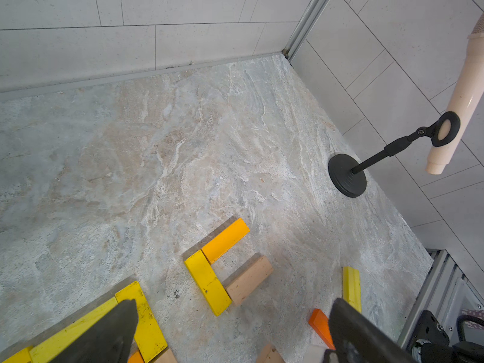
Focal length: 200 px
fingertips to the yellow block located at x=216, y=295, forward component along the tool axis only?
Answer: Around 14.2 centimetres to go.
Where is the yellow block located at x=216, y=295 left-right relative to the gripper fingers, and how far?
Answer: Roughly 2.5 centimetres to the left for the yellow block located at x=216, y=295.
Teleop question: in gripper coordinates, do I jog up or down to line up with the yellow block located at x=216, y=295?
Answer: In the gripper frame, the vertical direction toward the yellow block located at x=216, y=295 is down.
